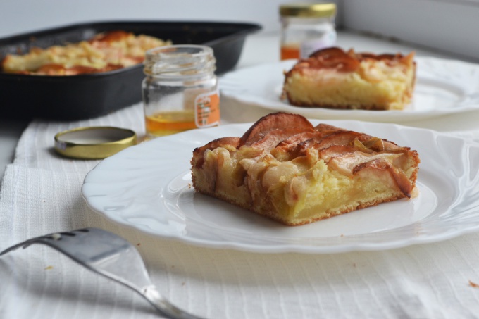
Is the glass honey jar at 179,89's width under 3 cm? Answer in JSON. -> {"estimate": false}
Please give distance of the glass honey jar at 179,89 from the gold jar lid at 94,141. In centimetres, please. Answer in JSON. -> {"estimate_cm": 5.9}
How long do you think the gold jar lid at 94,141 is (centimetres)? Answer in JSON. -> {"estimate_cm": 4.7}
